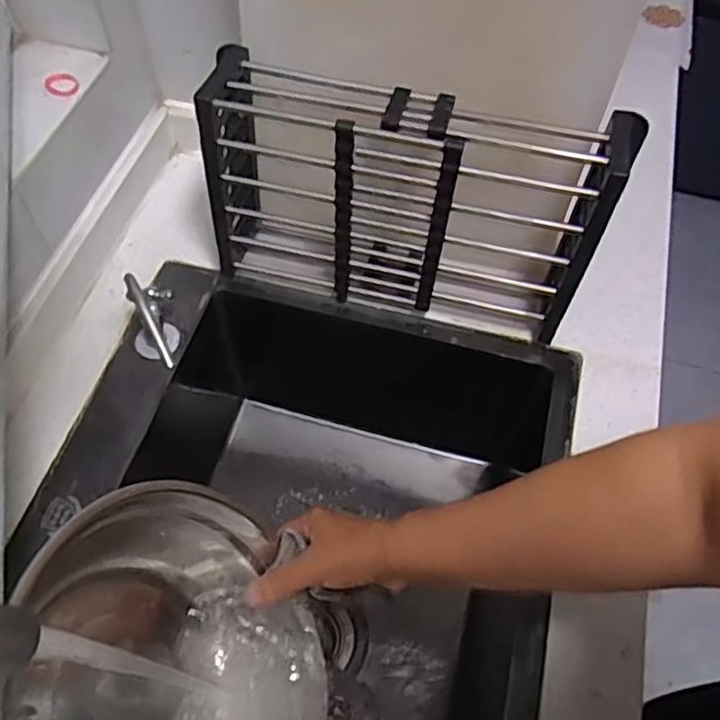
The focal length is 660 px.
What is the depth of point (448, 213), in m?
0.57
